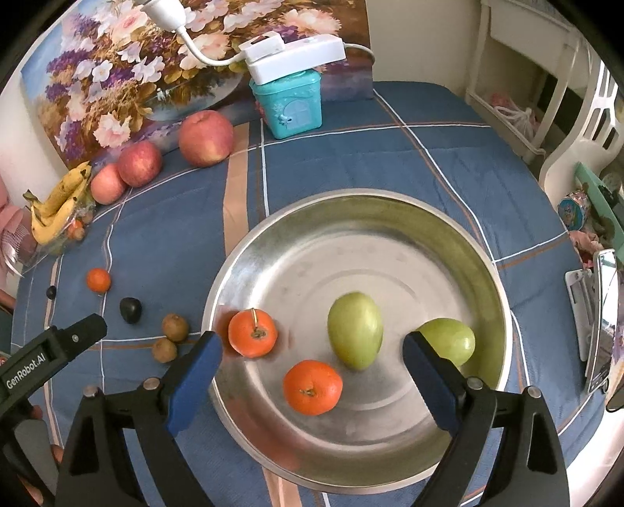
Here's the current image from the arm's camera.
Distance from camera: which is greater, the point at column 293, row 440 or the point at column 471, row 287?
The point at column 471, row 287

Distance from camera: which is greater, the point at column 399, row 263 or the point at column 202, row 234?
The point at column 202, row 234

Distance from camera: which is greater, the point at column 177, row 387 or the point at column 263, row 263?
The point at column 263, row 263

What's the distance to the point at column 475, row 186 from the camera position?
22.4cm

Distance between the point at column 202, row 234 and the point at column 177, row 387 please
19.4cm

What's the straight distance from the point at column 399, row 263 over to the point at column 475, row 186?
15.4cm

